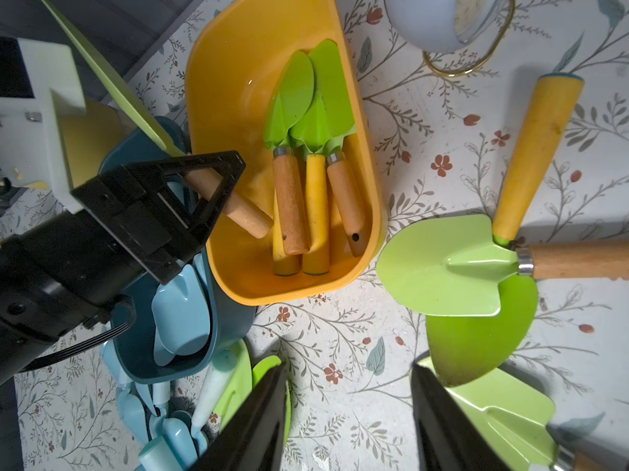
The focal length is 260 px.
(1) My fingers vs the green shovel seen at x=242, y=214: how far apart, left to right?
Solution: left by 10 centimeters
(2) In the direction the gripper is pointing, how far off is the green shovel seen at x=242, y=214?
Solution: approximately 15 centimeters
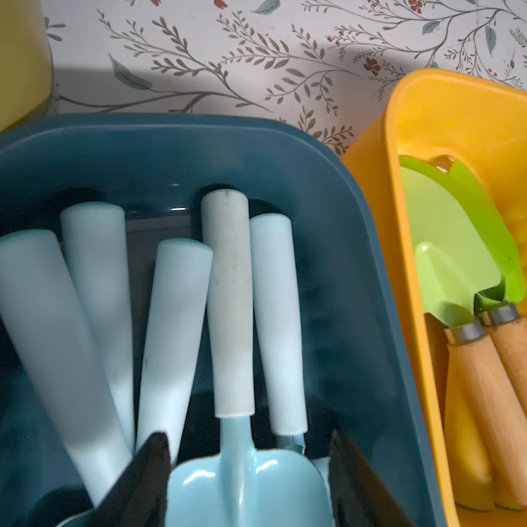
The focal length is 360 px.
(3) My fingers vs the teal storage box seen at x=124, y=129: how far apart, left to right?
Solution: left by 4 centimeters
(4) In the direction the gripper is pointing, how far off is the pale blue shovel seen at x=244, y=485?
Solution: approximately 2 centimeters
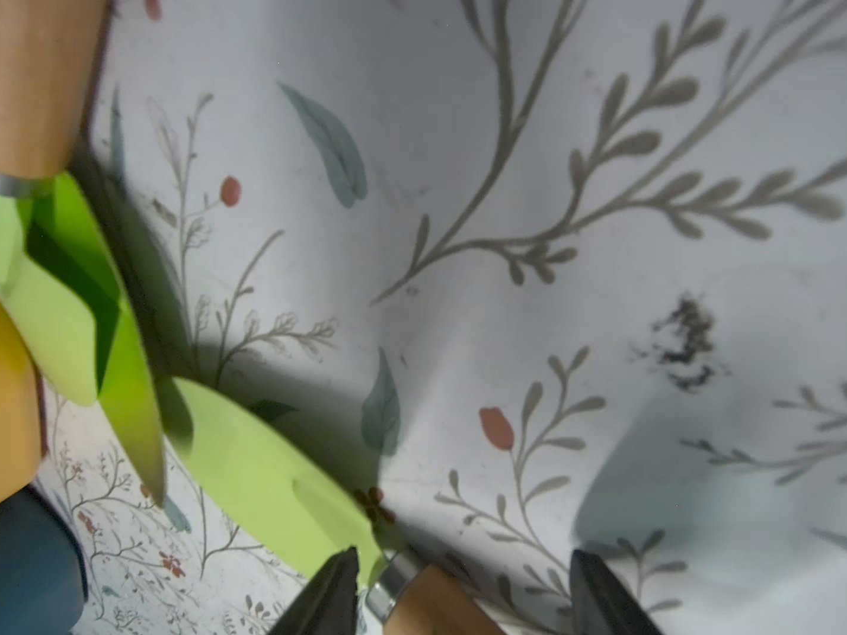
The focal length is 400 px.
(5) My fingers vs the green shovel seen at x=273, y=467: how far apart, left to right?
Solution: left by 6 centimeters
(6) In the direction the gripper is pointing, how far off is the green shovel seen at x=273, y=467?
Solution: approximately 3 centimeters
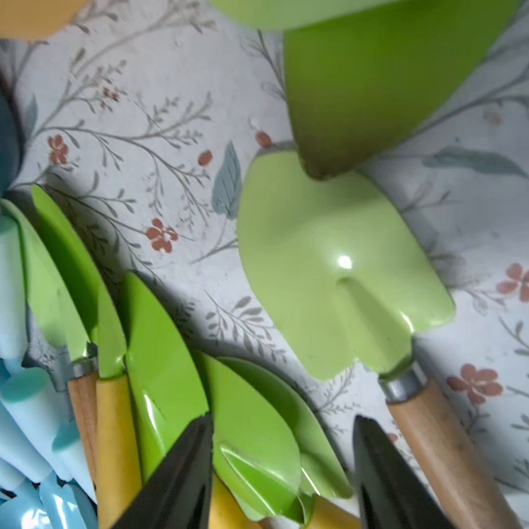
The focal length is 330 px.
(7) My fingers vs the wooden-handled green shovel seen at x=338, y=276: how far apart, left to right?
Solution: right by 2 centimeters
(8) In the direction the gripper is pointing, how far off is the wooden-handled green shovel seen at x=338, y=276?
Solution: approximately 6 centimeters
